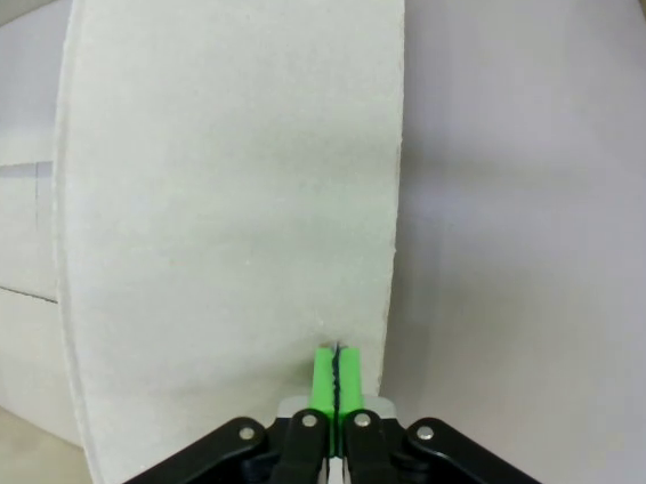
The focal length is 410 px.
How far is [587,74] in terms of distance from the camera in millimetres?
166

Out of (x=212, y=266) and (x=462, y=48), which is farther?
(x=462, y=48)

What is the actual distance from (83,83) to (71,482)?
0.879 ft

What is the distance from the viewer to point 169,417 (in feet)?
0.433

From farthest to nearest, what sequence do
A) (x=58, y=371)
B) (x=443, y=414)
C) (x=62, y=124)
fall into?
(x=58, y=371), (x=443, y=414), (x=62, y=124)

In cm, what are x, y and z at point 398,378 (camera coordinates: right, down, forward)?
(4.0, 7.1, 20.3)

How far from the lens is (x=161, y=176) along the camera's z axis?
0.391 feet

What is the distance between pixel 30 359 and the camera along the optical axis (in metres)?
0.254

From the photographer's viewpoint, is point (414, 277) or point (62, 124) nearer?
point (62, 124)

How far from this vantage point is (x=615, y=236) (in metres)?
0.173

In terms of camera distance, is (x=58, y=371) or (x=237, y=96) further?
(x=58, y=371)

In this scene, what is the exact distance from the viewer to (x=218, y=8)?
0.372ft

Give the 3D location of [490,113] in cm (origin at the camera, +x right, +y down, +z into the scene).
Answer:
(8.1, -6.3, 18.0)

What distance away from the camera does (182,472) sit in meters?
0.079

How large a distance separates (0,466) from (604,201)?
0.437m

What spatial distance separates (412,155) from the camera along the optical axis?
189 millimetres

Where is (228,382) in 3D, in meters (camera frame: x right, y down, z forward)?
(-0.033, 0.049, 0.133)

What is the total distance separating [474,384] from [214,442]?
15.3cm

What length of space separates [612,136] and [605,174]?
0.021 m

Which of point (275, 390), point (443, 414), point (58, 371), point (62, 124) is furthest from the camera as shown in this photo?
point (58, 371)

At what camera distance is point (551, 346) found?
0.186 m

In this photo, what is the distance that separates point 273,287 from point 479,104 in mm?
133

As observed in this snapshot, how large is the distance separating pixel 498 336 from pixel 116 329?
0.174m
